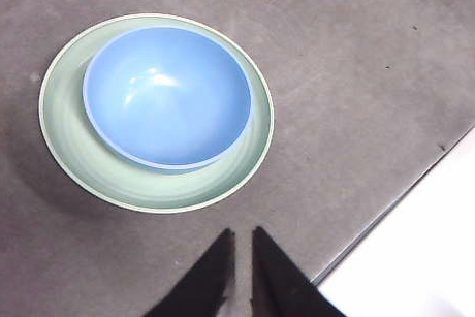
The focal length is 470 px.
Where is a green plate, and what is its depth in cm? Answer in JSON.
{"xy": [123, 183], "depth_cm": 37.9}
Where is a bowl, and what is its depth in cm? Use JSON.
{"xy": [168, 100], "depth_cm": 43.3}
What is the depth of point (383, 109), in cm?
49.7
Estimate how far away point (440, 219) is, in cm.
44.9
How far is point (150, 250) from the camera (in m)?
0.374
